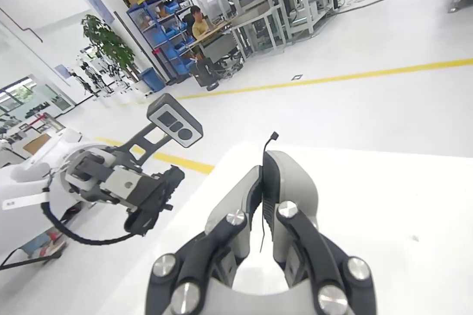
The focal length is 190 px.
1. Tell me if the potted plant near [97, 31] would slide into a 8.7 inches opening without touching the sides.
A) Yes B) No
B) No
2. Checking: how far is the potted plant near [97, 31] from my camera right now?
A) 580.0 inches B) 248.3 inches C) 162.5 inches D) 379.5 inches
C) 162.5 inches
